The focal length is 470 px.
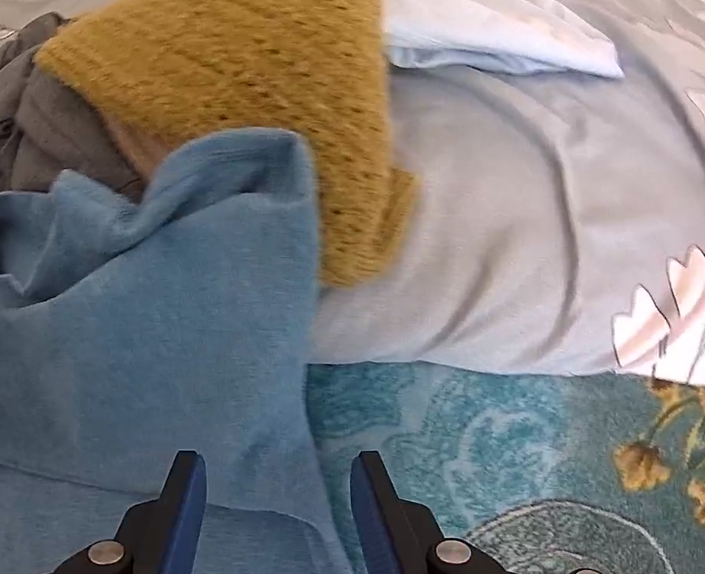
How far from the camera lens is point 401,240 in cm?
21.0

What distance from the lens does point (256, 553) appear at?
0.20 m

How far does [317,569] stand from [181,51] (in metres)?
0.24

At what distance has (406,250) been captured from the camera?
21.0 cm

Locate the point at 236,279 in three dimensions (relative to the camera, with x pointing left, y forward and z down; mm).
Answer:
(42, 169, -3)

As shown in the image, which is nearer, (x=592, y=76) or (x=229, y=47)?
(x=229, y=47)

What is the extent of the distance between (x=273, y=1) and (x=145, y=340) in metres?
0.16

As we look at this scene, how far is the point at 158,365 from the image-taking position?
179 millimetres

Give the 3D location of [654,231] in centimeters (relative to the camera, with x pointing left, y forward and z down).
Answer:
(-14.9, 19.5, -3.1)

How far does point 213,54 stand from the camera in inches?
7.03

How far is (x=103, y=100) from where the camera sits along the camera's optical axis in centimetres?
19.3

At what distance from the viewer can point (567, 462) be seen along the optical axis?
0.20 m

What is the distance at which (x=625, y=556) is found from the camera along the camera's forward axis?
17.1 centimetres

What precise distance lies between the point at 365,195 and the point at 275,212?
1.39 inches

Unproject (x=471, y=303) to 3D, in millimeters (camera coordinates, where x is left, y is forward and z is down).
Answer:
(-53, 205, 6)

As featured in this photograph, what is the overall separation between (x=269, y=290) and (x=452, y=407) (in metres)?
0.11

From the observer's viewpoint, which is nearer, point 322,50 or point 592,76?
point 322,50

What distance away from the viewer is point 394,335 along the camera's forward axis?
21.2 centimetres

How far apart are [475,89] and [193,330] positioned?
19.3cm

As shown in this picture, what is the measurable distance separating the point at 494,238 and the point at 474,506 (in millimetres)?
121
